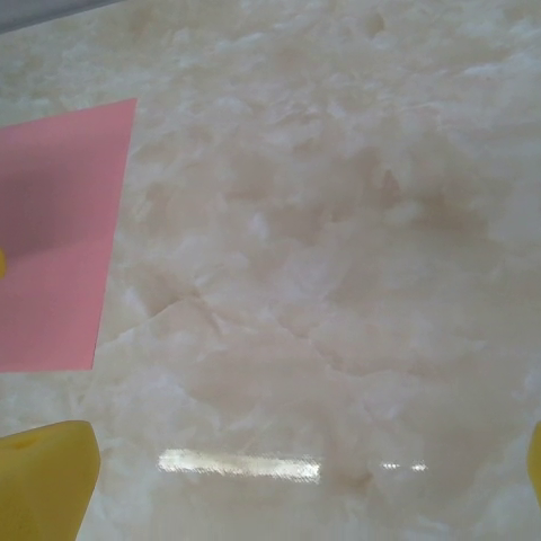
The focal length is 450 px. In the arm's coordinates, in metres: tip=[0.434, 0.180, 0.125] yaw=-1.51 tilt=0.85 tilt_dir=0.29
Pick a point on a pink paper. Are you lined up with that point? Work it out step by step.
Pink paper: pixel (36, 185)
Where the gripper would land if lowered vertically: (377, 445)
Error right in the picture ≈ -0.219 m
Error up in the picture ≈ 0.167 m
Picture right, in the arm's axes = (cos(yaw), sin(yaw)) = (cos(-1.51), sin(-1.51)) = (0.061, -0.998)
Picture up, in the arm's axes = (-sin(yaw), cos(yaw)) = (0.998, 0.061)
Move = error right × picture right + error up × picture up = -0.219 × (0.061, -0.998) + 0.167 × (0.998, 0.061) = (0.153, 0.229) m
Target = tip + move = (0.434, 0.180) + (0.153, 0.229) = (0.587, 0.409) m
Length of the move = √(0.153² + 0.229²) = 0.275 m
Lined up (within 0.02 m)? 0.275 ≥ 0.02, so no
